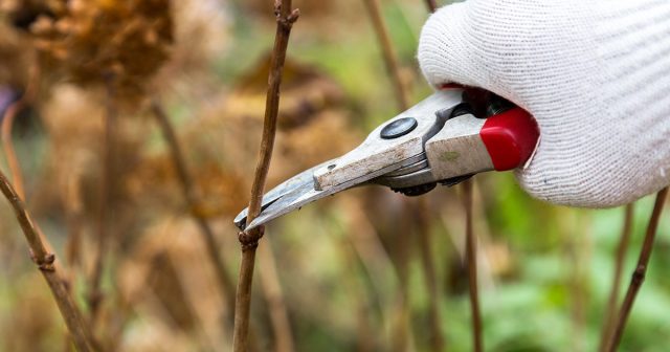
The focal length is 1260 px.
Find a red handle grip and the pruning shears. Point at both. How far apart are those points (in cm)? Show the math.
Red handle grip: pixel (510, 138), depth ≈ 42.0 cm
Pruning shears: pixel (417, 151), depth ≈ 42.3 cm
Offset in the image plane ≈ 3.1 cm
Depth offset = 42.3 - 42.0 = 0.3 cm
Distance = √(offset in the image plane² + depth offset²) = √(3.1² + 0.3²) = 3.1 cm
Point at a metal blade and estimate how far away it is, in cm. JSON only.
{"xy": [315, 195], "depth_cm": 41.7}
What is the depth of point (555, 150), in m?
0.421
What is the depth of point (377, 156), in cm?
42.2
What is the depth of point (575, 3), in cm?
41.1
